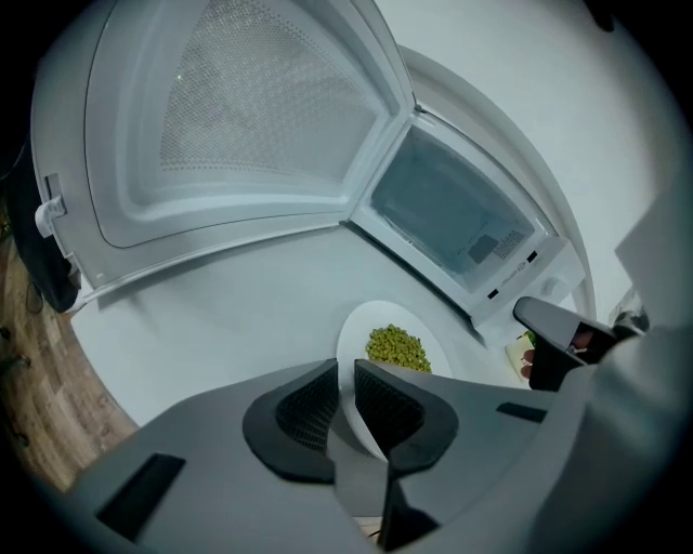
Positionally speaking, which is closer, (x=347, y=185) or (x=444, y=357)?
(x=444, y=357)

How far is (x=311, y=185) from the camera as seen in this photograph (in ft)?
0.586

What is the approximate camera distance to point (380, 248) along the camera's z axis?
33.8cm

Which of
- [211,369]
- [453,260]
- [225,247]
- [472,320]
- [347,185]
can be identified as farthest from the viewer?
[453,260]

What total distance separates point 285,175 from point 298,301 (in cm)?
12.3

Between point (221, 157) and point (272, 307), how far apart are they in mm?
120

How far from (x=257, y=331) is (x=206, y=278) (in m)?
0.061

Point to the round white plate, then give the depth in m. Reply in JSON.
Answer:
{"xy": [356, 338], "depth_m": 0.140}

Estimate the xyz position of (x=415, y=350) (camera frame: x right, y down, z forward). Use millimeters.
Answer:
(71, 74, 154)

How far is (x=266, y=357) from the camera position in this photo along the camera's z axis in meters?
0.100

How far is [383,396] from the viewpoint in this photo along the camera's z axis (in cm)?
7.5

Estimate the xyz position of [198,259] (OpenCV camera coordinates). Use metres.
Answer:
(-0.128, -0.017, 0.113)

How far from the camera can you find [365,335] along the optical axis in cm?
14.5

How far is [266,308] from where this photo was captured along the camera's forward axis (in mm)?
124

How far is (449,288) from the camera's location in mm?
294

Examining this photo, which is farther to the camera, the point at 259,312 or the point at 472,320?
the point at 472,320

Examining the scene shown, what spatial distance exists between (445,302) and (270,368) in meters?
0.354

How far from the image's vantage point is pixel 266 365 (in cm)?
9.7
